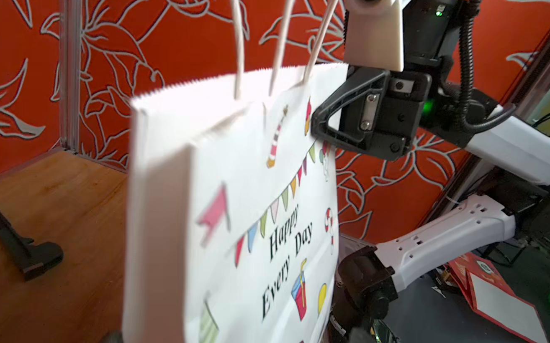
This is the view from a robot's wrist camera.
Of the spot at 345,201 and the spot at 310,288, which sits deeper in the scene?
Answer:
spot at 345,201
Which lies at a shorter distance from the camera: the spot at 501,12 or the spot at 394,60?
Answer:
spot at 394,60
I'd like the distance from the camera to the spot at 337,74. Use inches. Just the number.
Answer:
9
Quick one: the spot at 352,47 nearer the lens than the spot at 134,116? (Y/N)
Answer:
N.
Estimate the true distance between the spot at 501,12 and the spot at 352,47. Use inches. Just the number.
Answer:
21
